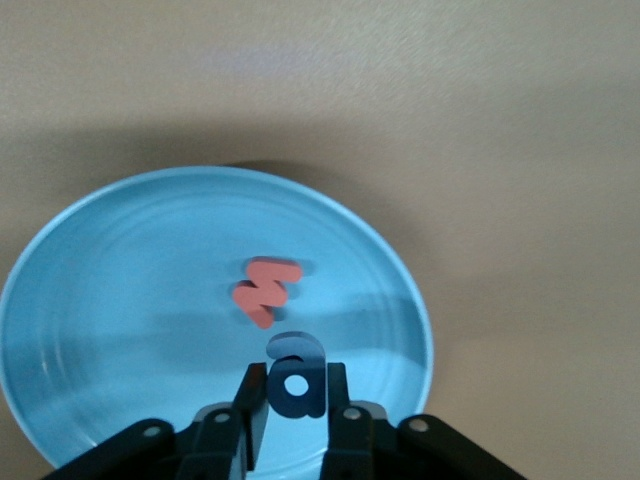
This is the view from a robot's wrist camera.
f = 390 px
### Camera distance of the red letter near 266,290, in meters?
Approx. 0.177 meters

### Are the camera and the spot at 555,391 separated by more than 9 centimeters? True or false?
True

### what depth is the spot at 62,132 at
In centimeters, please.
Approx. 16.2 centimeters

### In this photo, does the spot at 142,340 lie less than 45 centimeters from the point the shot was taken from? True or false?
True

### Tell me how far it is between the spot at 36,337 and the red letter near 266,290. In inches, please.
Approx. 4.2 inches

